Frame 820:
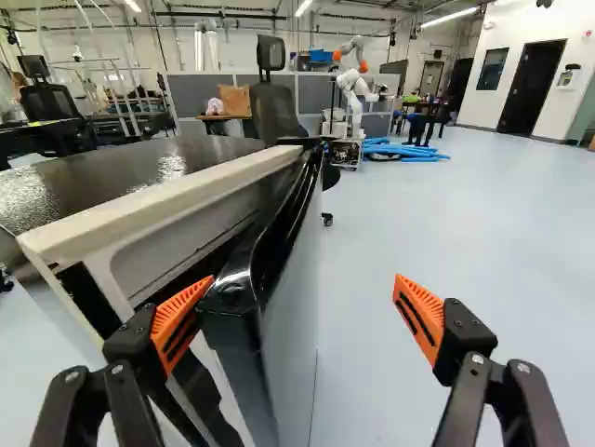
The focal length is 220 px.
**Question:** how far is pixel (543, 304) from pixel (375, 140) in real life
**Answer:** 10.8 feet

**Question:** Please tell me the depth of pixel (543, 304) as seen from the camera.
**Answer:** 3.6 feet

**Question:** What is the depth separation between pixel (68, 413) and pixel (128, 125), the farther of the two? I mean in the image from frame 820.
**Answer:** 14.4 feet

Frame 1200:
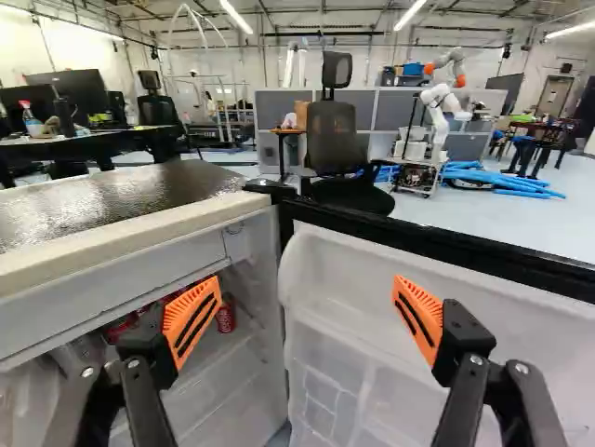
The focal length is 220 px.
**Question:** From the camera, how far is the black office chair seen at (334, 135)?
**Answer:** 4.7 feet

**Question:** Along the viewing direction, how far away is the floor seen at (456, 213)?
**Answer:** 7.4 feet

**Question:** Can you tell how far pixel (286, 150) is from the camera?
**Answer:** 11.0 feet

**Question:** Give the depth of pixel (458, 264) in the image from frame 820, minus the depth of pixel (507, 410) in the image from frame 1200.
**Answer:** 4.1 feet

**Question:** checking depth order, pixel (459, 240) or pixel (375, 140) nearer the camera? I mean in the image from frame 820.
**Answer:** pixel (459, 240)

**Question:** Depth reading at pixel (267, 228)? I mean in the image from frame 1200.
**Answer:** 1.3 feet

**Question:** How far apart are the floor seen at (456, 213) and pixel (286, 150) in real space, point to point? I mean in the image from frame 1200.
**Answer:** 7.8 feet

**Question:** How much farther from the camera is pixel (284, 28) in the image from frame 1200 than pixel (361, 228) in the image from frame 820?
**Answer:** 14.3 feet

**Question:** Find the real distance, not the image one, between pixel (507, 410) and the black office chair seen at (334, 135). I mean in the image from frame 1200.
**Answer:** 5.0 feet

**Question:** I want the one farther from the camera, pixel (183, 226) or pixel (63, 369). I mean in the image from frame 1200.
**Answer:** pixel (63, 369)

